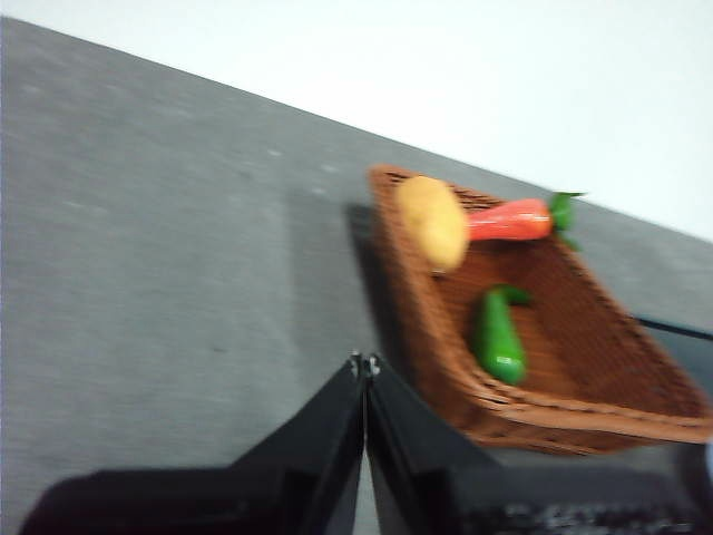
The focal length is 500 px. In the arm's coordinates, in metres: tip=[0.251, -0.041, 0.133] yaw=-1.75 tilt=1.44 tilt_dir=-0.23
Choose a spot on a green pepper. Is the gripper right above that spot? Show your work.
Green pepper: at (496, 334)
Spot straight below the gripper: below the image
Gap right in the image ≈ 0.125 m
Gap up in the image ≈ 0.174 m
Image right, in the arm's axes = (cos(yaw), sin(yaw)) = (cos(-1.75), sin(-1.75)) = (-0.178, -0.984)
Image up, in the arm's axes = (-sin(yaw), cos(yaw)) = (0.984, -0.178)
Move = gap right * image right + gap up * image up = 0.125 * (-0.178, -0.984) + 0.174 * (0.984, -0.178) = (0.149, -0.154) m
New position = tip + move = (0.251, -0.041) + (0.149, -0.154) = (0.400, -0.195) m
Length of the move = sqrt(0.149^2 + (-0.154)^2) = 0.214 m
Lined up (within 0.02 m)? 0.214 >= 0.02, so no
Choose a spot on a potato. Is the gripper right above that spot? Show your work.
Potato: at (432, 221)
Spot straight below the gripper: below the image
Gap right in the image ≈ 0.076 m
Gap up in the image ≈ 0.262 m
Image right, in the arm's axes = (cos(yaw), sin(yaw)) = (cos(-1.75), sin(-1.75)) = (-0.178, -0.984)
Image up, in the arm's axes = (-sin(yaw), cos(yaw)) = (0.984, -0.178)
Move = gap right * image right + gap up * image up = 0.076 * (-0.178, -0.984) + 0.262 * (0.984, -0.178) = (0.244, -0.121) m
New position = tip + move = (0.251, -0.041) + (0.244, -0.121) = (0.495, -0.162) m
Length of the move = sqrt(0.244^2 + (-0.121)^2) = 0.272 m
Lined up (within 0.02 m)? 0.272 >= 0.02, so no
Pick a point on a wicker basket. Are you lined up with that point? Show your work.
Wicker basket: at (624, 379)
Spot straight below the gripper: below the image
Gap right in the image ≈ 0.228 m
Gap up in the image ≈ 0.174 m
Image right, in the arm's axes = (cos(yaw), sin(yaw)) = (cos(-1.75), sin(-1.75)) = (-0.178, -0.984)
Image up, in the arm's axes = (-sin(yaw), cos(yaw)) = (0.984, -0.178)
Move = gap right * image right + gap up * image up = 0.228 * (-0.178, -0.984) + 0.174 * (0.984, -0.178) = (0.131, -0.255) m
New position = tip + move = (0.251, -0.041) + (0.131, -0.255) = (0.382, -0.296) m
Length of the move = sqrt(0.131^2 + (-0.255)^2) = 0.287 m
Lined up (within 0.02 m)? 0.287 >= 0.02, so no
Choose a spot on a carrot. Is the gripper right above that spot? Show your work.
Carrot: at (508, 219)
Spot straight below the gripper: below the image
Gap right in the image ≈ 0.160 m
Gap up in the image ≈ 0.330 m
Image right, in the arm's axes = (cos(yaw), sin(yaw)) = (cos(-1.75), sin(-1.75)) = (-0.178, -0.984)
Image up, in the arm's axes = (-sin(yaw), cos(yaw)) = (0.984, -0.178)
Move = gap right * image right + gap up * image up = 0.160 * (-0.178, -0.984) + 0.330 * (0.984, -0.178) = (0.296, -0.216) m
New position = tip + move = (0.251, -0.041) + (0.296, -0.216) = (0.547, -0.257) m
Length of the move = sqrt(0.296^2 + (-0.216)^2) = 0.366 m
Lined up (within 0.02 m)? 0.366 >= 0.02, so no
